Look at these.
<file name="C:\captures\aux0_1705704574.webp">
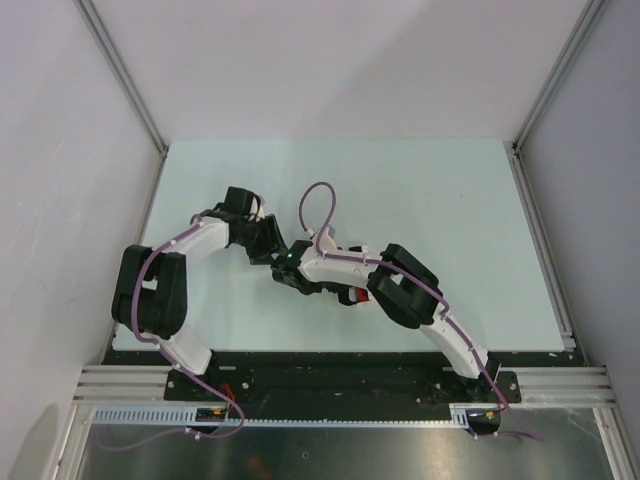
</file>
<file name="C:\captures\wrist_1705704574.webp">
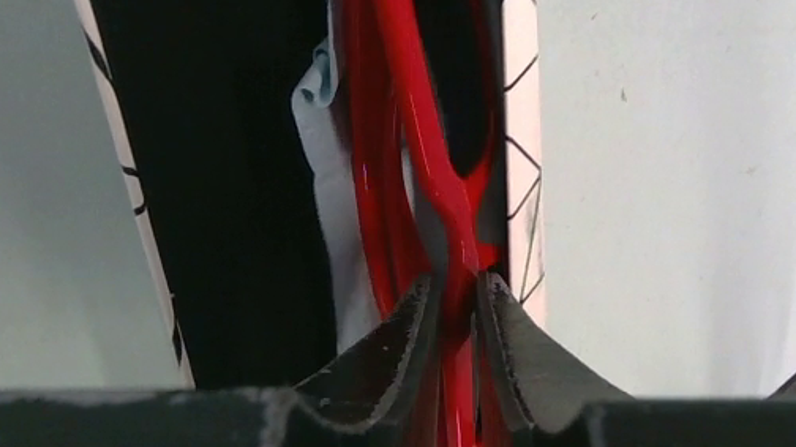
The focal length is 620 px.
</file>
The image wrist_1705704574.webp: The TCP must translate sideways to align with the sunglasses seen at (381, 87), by 1.5 centimetres to the left.
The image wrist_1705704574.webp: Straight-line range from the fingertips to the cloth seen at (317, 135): 4.9 centimetres.
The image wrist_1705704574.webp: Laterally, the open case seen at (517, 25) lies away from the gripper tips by 1.3 centimetres to the right.
